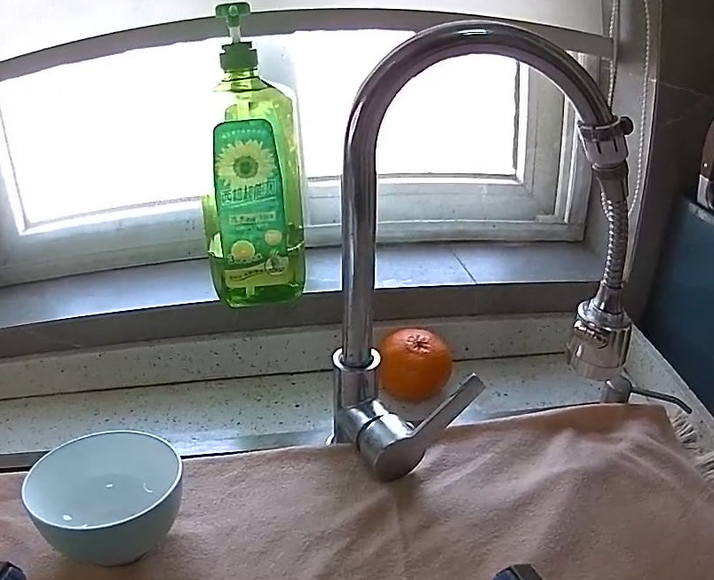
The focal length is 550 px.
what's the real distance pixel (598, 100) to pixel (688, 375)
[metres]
About 0.356m apart.
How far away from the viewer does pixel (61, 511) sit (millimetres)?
Roughly 305mm from the viewpoint.
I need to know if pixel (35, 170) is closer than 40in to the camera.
yes
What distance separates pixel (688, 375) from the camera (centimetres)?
Roughly 51.8cm from the viewpoint.
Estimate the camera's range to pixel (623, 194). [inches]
It's roughly 13.3in from the lens.
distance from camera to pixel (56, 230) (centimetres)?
58.5cm.
